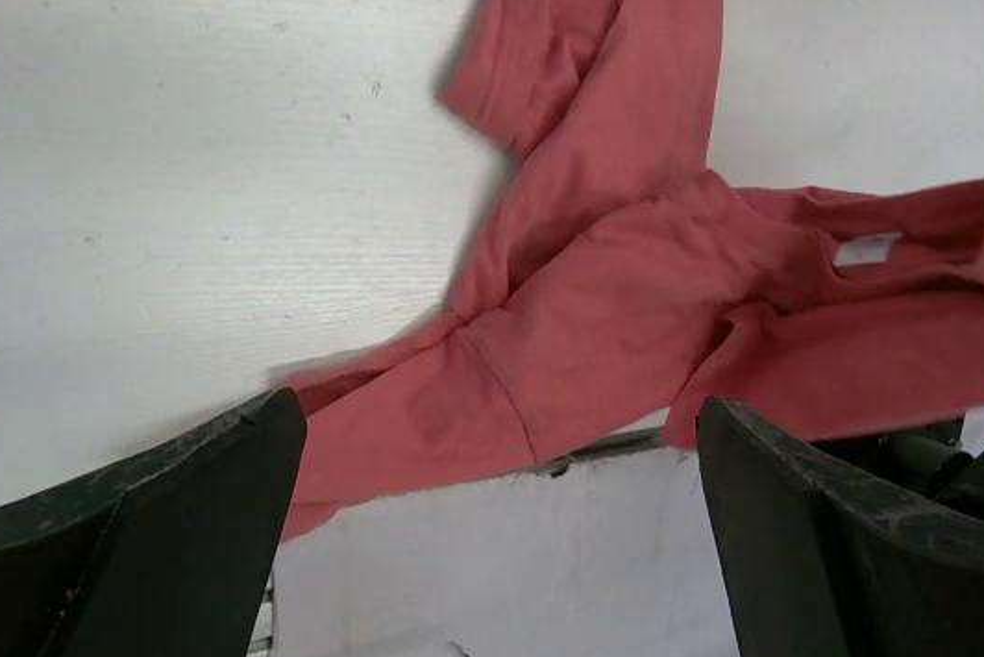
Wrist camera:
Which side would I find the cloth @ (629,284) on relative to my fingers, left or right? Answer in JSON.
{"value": "right"}
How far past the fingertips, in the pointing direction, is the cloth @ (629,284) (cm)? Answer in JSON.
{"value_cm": 17.0}
